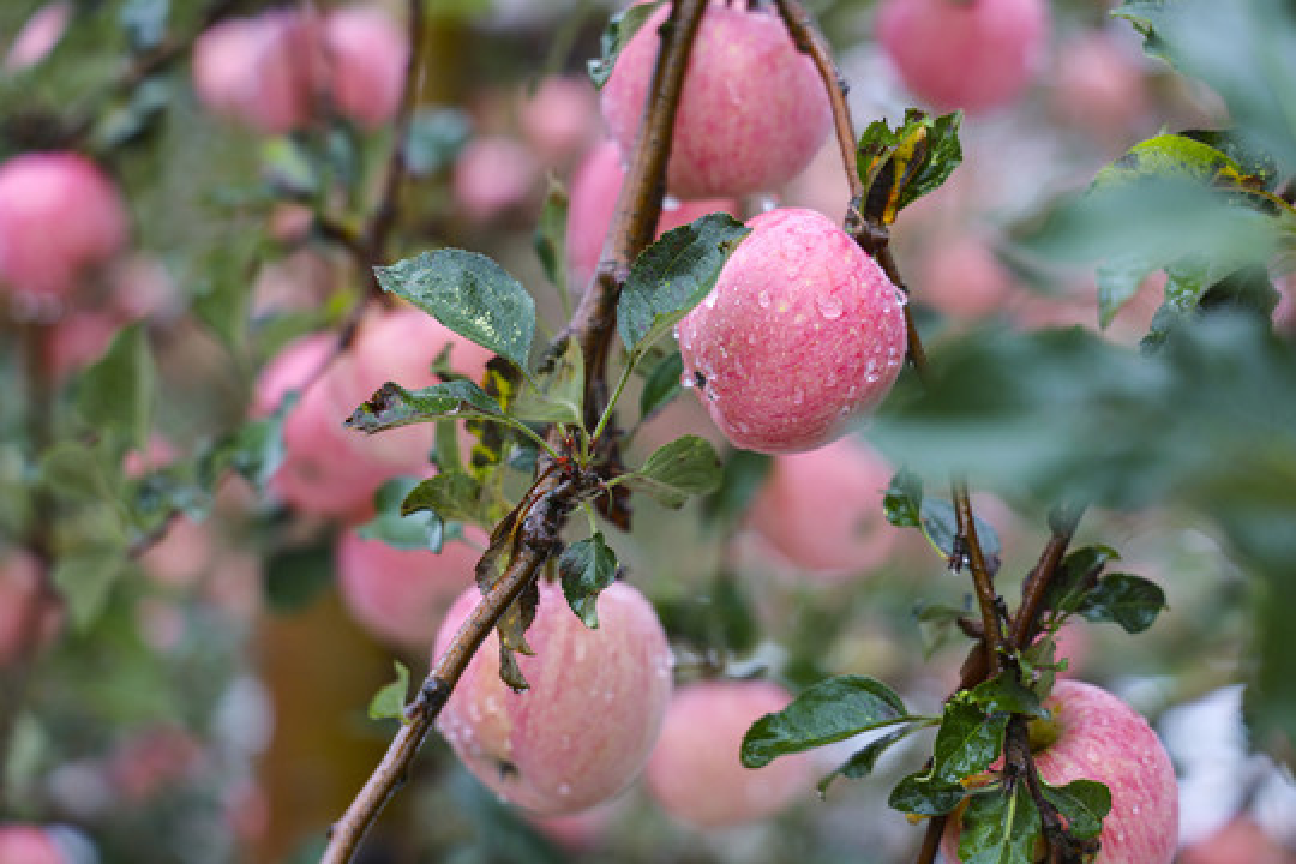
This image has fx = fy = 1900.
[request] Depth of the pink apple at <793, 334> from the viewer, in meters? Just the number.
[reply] 0.630
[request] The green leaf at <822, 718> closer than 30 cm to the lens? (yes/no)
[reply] No
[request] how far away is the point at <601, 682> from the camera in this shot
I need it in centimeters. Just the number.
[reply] 70.0
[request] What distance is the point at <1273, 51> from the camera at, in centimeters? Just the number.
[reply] 47.5
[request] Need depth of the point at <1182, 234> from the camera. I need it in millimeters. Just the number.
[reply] 449
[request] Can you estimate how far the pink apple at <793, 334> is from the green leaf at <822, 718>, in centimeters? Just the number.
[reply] 13.2
